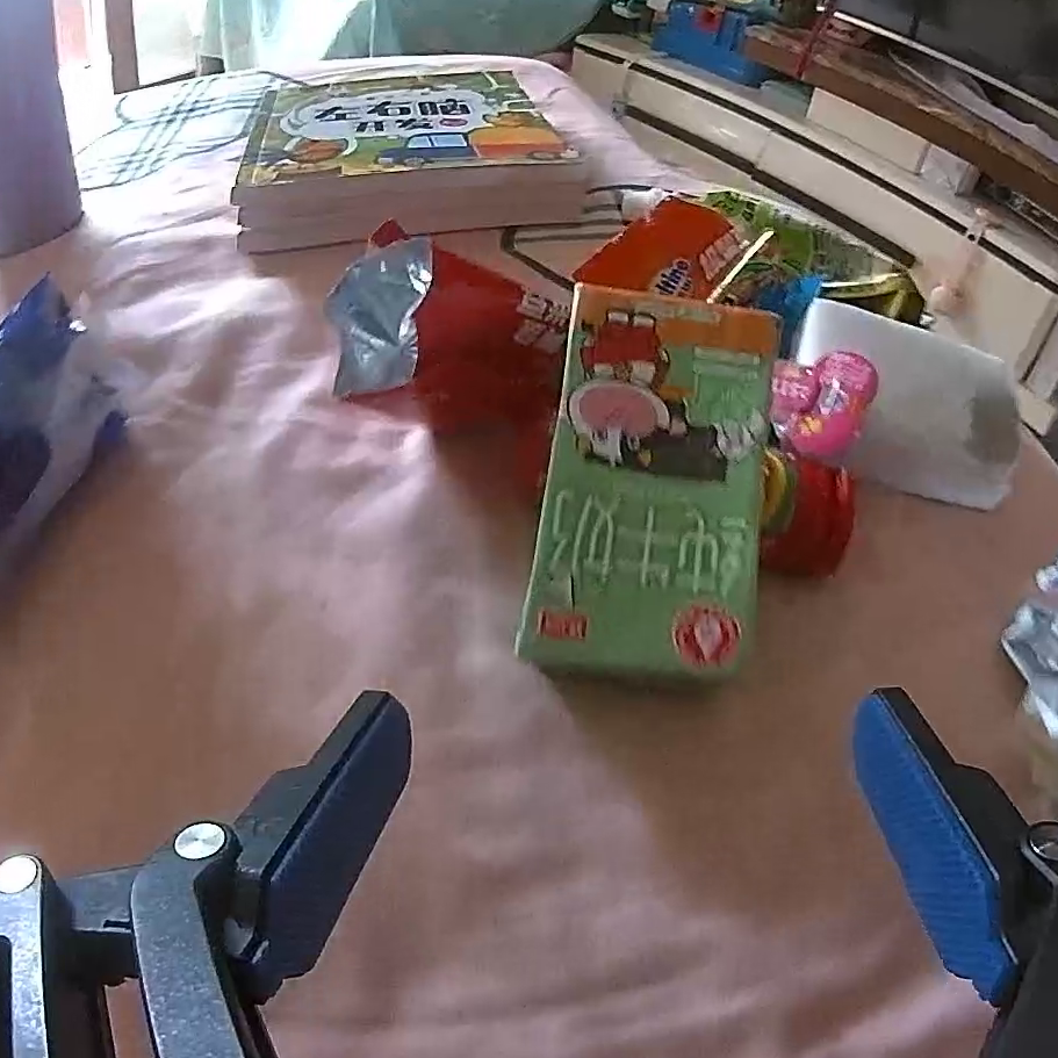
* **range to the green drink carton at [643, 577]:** 5.6 inches
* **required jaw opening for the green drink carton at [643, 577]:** 1.7 inches
